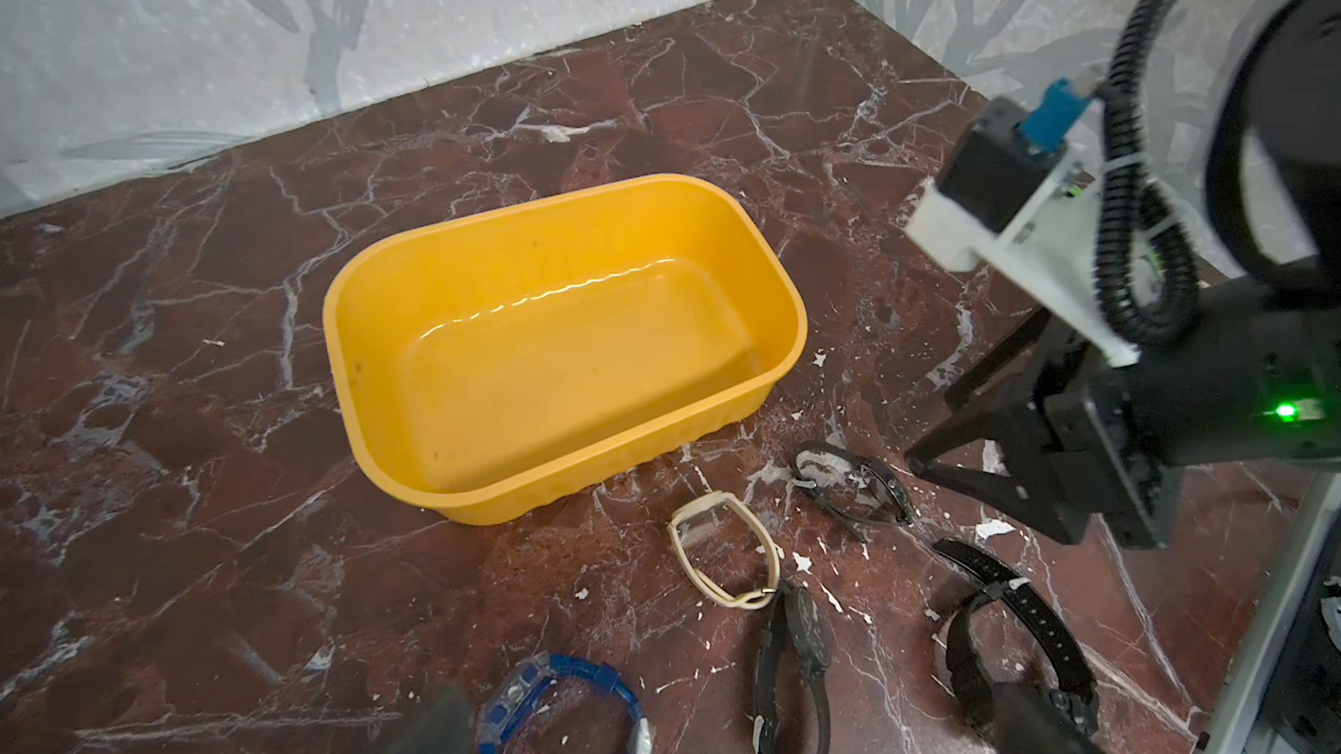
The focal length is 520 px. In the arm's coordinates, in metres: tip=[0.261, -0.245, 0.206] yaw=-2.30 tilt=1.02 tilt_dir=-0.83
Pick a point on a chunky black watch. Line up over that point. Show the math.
Chunky black watch: pixel (795, 625)
Where the gripper would land: (676, 739)
Offset right in the picture ≈ 0.054 m
Offset up in the picture ≈ 0.046 m
Picture right, in the arm's axes = (cos(yaw), sin(yaw)) = (cos(-2.30), sin(-2.30)) = (-0.666, -0.746)
Picture up, in the arm's axes = (-sin(yaw), cos(yaw)) = (0.746, -0.666)
Move = offset right × picture right + offset up × picture up = 0.054 × (-0.666, -0.746) + 0.046 × (0.746, -0.666) = (-0.002, -0.071) m
Target = tip + move = (0.261, -0.245) + (-0.002, -0.071) = (0.259, -0.316) m
Distance to move = √((-0.002)² + (-0.071)²) = 0.071 m
Already lined up (within 0.02 m)? 0.071 ≥ 0.02, so no
